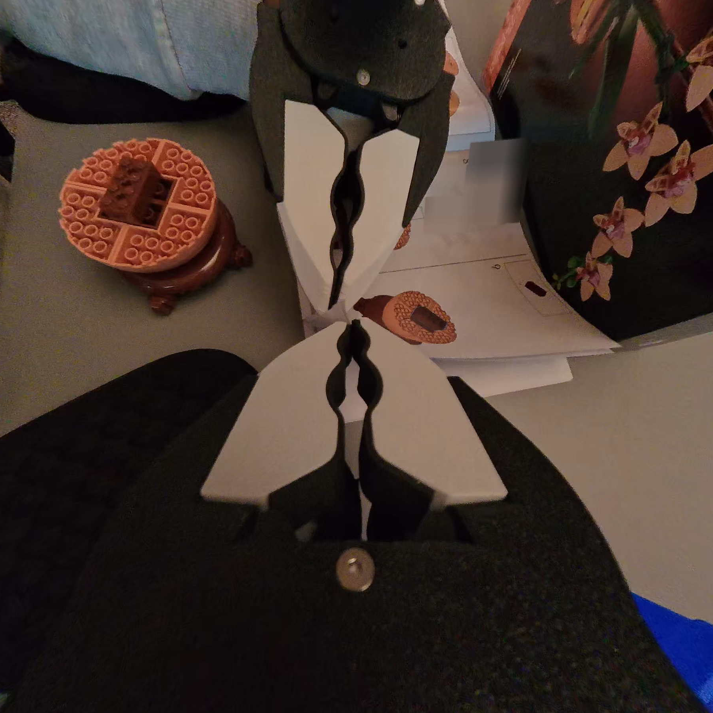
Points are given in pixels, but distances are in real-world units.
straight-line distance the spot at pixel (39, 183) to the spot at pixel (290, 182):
0.225 m
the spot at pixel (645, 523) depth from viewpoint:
0.202 m
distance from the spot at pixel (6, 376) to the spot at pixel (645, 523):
0.407 m
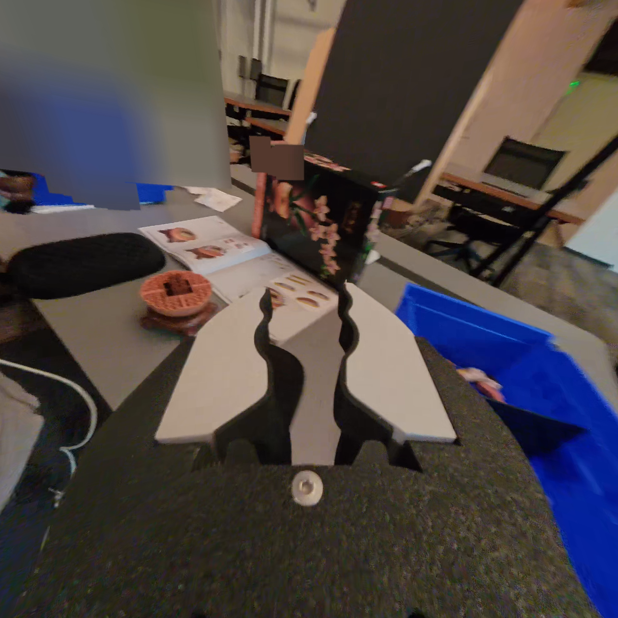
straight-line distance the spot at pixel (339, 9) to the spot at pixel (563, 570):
6.137 m
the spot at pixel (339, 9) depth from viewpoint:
4.001 m
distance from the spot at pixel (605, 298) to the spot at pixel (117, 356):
3.925 m
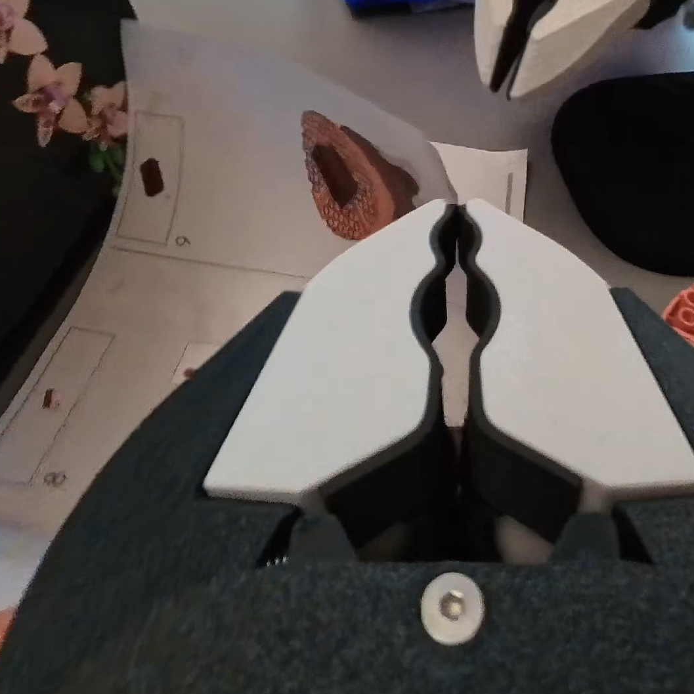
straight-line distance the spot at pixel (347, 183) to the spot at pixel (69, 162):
0.114 m
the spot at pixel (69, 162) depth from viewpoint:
0.215 m
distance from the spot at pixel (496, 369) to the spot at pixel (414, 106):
0.239 m
